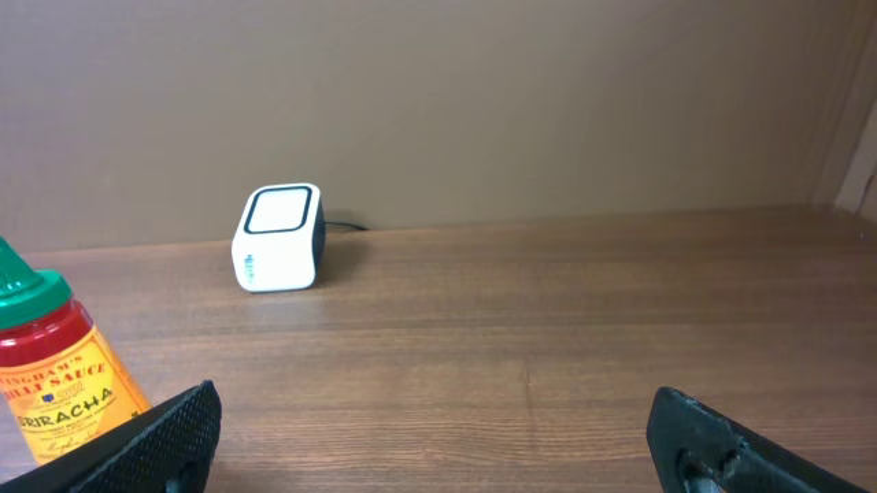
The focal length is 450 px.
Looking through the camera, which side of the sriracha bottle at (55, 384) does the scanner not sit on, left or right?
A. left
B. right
A. left
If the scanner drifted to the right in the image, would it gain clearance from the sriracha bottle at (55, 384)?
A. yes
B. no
A. yes
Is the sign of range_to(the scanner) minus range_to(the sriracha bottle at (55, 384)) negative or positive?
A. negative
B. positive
B. positive
